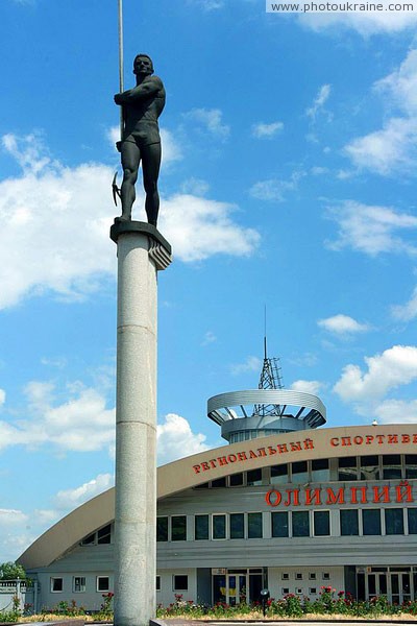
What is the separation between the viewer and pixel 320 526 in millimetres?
46469

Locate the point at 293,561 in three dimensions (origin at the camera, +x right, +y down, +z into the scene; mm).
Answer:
(4073, 11919, 46312)

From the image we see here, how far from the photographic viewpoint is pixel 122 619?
2122 cm

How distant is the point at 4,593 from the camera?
46062 millimetres

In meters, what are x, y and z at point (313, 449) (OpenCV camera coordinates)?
(4.92, 6.39, 45.38)

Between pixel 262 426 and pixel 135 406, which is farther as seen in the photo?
pixel 262 426

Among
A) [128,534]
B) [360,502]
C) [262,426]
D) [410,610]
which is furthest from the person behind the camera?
[262,426]

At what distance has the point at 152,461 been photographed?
22.8m

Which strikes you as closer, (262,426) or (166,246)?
(166,246)

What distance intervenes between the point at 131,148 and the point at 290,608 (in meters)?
21.1

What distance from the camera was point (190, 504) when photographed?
48188 millimetres

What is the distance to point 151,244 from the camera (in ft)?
78.2

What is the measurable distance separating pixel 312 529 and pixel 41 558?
562 inches

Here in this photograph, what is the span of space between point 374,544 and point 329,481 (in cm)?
358

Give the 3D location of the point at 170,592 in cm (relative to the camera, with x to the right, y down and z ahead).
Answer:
(-190, 1390, 4816)

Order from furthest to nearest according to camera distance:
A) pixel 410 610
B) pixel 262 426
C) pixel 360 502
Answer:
1. pixel 262 426
2. pixel 360 502
3. pixel 410 610

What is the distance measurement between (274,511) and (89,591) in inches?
415

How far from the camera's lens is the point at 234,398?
56.1 m

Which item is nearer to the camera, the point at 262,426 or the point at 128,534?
the point at 128,534

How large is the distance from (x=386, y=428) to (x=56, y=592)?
19.0 m

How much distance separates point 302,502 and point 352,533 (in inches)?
109

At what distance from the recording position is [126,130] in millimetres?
24859

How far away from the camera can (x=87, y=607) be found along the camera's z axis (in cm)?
4903
